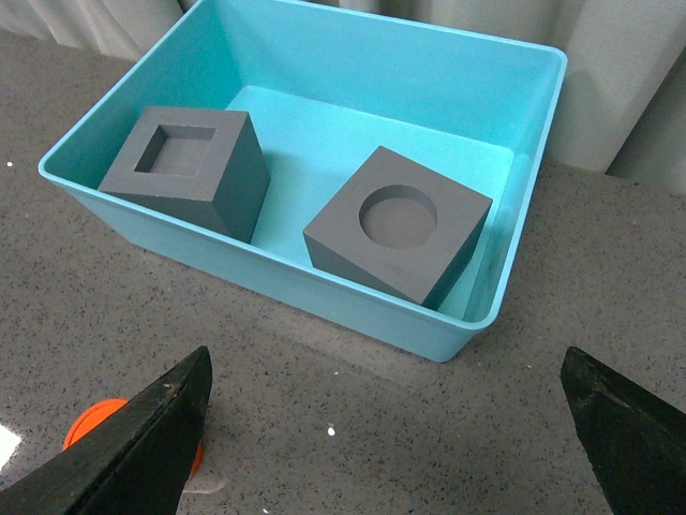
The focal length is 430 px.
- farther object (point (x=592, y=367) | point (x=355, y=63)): point (x=355, y=63)
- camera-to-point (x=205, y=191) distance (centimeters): 29.8
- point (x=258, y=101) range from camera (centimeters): 46.1
